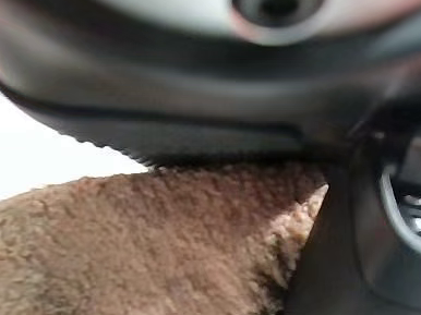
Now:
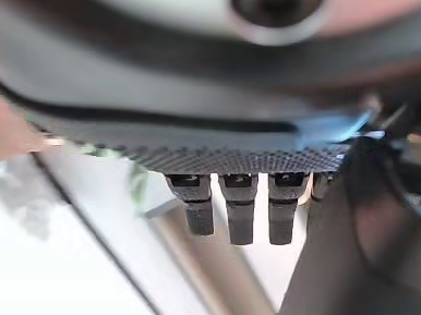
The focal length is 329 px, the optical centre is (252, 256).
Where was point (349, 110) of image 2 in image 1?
on the gripper
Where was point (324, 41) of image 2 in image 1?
on the gripper
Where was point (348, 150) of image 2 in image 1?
on the gripper
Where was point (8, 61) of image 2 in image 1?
on the gripper
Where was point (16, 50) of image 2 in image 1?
on the gripper
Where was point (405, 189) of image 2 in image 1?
on the gripper
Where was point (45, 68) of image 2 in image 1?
on the gripper
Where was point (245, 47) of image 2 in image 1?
on the gripper
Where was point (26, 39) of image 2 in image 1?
on the gripper
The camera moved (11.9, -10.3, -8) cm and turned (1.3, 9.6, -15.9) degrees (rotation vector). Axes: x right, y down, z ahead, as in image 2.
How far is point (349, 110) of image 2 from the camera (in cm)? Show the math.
Same point in image 1: it moves with the camera, so can't triangulate
Depth ≈ 5.5 cm
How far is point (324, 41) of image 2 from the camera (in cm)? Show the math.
Same point in image 1: it moves with the camera, so can't triangulate
Depth ≈ 4.5 cm
